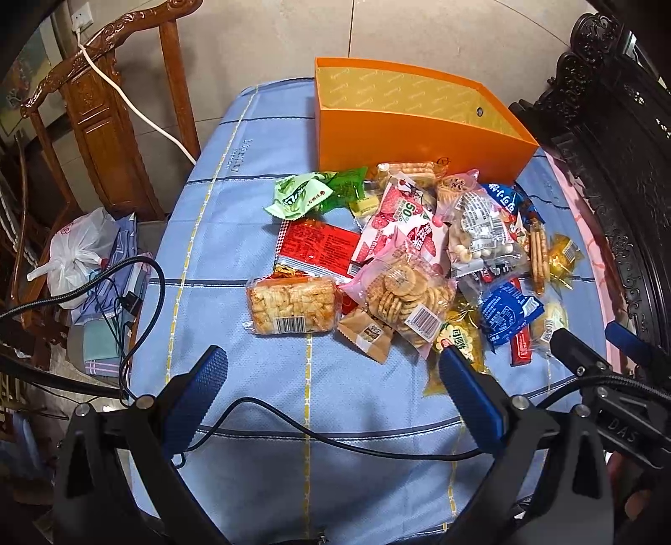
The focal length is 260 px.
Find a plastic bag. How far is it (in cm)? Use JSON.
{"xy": [397, 288], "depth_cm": 21.5}
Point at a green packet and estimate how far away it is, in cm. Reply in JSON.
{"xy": [299, 193], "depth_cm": 29.4}
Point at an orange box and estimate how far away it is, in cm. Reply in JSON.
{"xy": [369, 116], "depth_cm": 24.1}
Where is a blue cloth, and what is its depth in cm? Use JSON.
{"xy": [266, 485], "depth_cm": 18.6}
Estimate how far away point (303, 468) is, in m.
0.197
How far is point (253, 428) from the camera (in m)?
0.211
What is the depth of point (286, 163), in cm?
35.1
